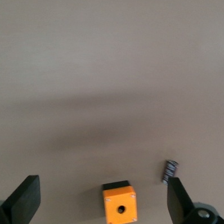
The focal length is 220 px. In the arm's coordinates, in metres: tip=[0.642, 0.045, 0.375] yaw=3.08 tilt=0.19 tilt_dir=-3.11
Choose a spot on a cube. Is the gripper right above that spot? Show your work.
Cube: at (120, 206)
Where the gripper would land: (85, 113)
Gap right in the image ≈ 0.074 m
Gap up in the image ≈ -0.230 m
Image right, in the arm's axes = (cos(yaw), sin(yaw)) = (cos(3.08), sin(3.08)) = (-0.998, 0.062)
Image up, in the arm's axes = (-sin(yaw), cos(yaw)) = (-0.062, -0.998)
Move = gap right * image right + gap up * image up = 0.074 * (-0.998, 0.062) + (-0.230) * (-0.062, -0.998) = (-0.060, 0.234) m
New position = tip + move = (0.642, 0.045) + (-0.060, 0.234) = (0.582, 0.279) m
Distance to move = sqrt((-0.060)^2 + 0.234^2) = 0.242 m
Lined up (within 0.02 m)? 0.242 >= 0.02, so no
